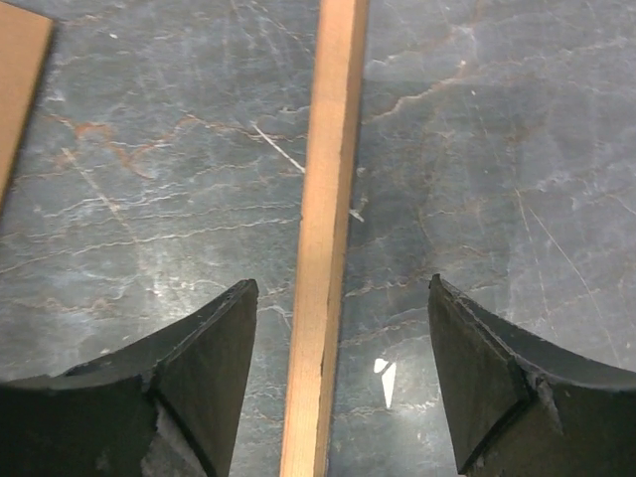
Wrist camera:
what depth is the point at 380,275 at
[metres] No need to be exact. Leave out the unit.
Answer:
0.20
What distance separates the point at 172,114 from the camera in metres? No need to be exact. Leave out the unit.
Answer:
0.21
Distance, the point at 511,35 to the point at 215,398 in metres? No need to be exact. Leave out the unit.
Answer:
0.20
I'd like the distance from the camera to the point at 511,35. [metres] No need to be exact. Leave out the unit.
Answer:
0.19
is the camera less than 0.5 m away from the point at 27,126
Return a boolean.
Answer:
True
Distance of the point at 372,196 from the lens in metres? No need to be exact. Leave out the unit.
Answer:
0.20
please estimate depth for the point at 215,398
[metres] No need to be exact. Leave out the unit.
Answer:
0.10
